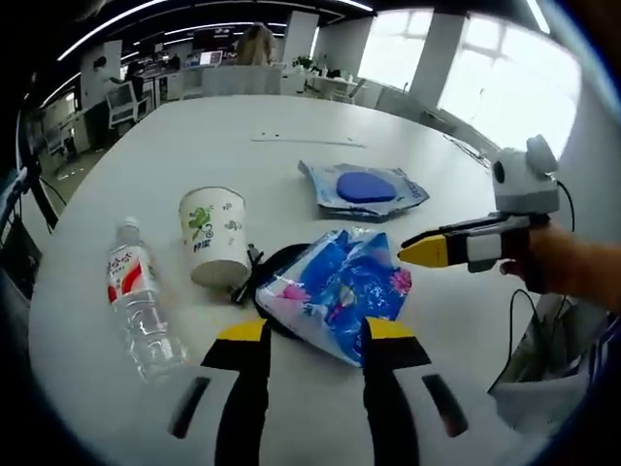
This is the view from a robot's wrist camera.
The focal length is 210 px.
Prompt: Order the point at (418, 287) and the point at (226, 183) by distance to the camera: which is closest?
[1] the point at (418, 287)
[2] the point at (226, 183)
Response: 1

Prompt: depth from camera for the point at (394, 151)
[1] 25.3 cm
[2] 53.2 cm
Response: 2

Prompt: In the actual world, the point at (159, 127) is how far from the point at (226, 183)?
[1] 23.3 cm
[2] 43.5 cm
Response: 2

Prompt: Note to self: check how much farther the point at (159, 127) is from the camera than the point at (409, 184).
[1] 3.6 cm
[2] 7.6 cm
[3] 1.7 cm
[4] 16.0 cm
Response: 2

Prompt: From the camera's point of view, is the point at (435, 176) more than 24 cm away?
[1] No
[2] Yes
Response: 2

